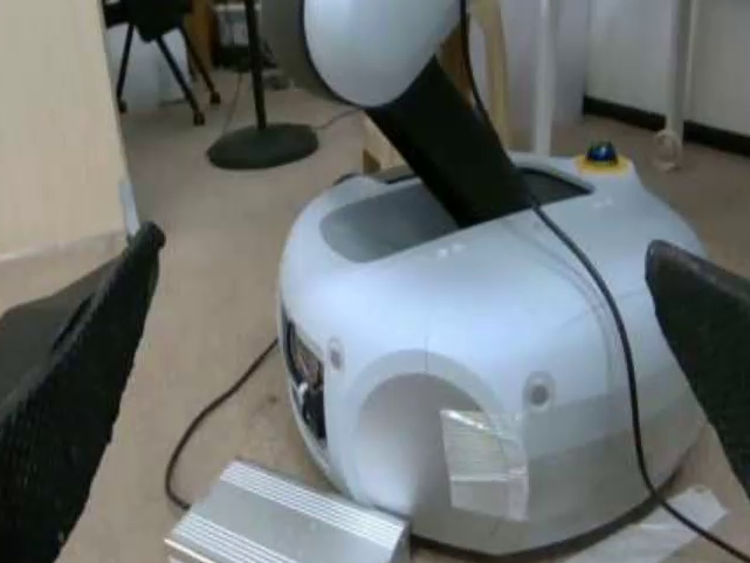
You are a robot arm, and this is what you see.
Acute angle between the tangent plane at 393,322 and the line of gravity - 55 degrees
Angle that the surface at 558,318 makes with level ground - 34 degrees
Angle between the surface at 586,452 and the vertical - 7 degrees
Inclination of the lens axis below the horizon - 25 degrees
